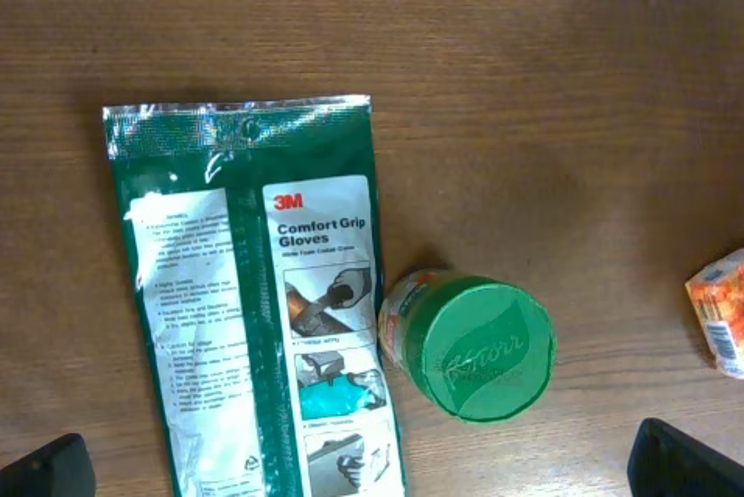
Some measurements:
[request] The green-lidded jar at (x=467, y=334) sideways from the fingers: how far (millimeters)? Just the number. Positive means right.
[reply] +53
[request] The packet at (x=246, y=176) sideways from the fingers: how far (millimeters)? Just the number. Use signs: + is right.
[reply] -55
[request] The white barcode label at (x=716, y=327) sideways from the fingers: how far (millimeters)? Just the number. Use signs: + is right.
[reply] +241
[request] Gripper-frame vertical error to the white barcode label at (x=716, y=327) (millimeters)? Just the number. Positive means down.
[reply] +100
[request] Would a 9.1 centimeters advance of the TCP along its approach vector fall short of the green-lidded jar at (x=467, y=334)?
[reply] yes
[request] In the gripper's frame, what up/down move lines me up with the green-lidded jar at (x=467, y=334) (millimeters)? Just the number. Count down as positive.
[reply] +48
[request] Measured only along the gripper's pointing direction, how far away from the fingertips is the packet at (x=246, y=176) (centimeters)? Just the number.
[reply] 20
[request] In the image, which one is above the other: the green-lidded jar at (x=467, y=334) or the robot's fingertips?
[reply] the green-lidded jar at (x=467, y=334)
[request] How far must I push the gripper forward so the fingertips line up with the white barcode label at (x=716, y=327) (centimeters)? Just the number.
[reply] 21
